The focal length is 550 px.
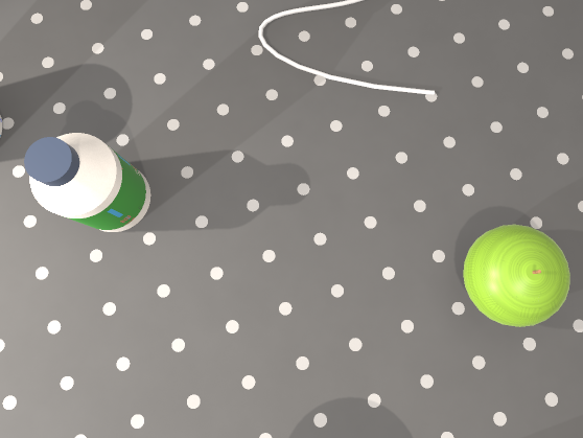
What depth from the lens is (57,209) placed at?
39.1cm

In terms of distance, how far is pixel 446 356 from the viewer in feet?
1.515

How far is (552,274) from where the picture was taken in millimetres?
399

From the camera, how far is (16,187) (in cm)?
49.2

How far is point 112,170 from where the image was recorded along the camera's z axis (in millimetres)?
396

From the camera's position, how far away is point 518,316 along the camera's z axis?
1.335 ft

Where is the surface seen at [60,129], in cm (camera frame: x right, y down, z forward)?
(-20.6, -8.1, 49.9)

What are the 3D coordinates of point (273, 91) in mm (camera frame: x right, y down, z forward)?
(-17, -117, 500)

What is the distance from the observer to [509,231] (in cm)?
41.8

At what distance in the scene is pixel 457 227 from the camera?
1.567 ft

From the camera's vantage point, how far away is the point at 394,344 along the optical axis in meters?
0.464

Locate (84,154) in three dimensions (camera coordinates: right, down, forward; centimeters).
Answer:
(-14.1, -4.5, 38.1)
